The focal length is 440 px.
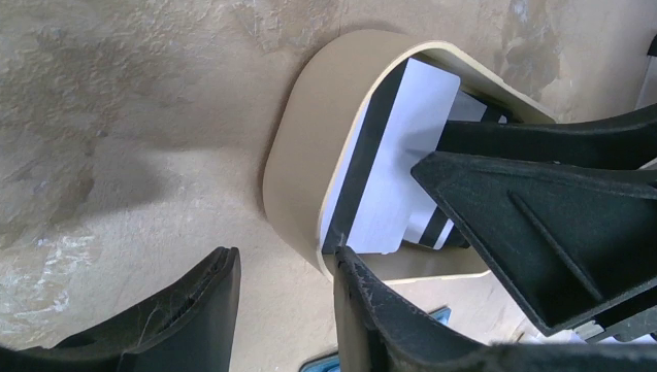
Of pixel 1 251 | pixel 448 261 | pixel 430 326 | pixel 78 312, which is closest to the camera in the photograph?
pixel 430 326

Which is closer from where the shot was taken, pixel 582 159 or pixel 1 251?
pixel 1 251

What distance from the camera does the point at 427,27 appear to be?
0.711 feet

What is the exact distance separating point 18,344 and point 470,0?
0.248 m

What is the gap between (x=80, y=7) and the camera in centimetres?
11.8

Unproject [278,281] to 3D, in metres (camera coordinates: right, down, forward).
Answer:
(-0.025, 0.047, 0.219)

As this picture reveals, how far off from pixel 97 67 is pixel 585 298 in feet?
0.601

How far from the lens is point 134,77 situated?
13.5 centimetres

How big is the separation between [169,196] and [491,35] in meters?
0.200

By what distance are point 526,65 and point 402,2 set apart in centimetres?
13.7

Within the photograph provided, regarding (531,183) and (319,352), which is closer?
(531,183)

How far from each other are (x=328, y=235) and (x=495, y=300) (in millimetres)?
324

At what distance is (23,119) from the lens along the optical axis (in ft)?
0.391

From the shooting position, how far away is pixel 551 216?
0.165 m

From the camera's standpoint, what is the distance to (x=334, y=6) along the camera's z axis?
0.575 feet

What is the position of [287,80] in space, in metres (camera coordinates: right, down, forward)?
(-0.016, -0.042, 0.174)

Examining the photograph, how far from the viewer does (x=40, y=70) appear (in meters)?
0.117

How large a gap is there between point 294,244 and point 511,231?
82 millimetres

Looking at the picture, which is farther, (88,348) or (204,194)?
(204,194)

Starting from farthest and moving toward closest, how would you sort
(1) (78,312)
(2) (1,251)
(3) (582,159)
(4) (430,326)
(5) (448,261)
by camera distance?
1. (5) (448,261)
2. (3) (582,159)
3. (1) (78,312)
4. (2) (1,251)
5. (4) (430,326)

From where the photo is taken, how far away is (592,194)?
0.158m

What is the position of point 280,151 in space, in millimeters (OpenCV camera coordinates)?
(-19, -13, 170)

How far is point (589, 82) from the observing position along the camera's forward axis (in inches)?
14.92
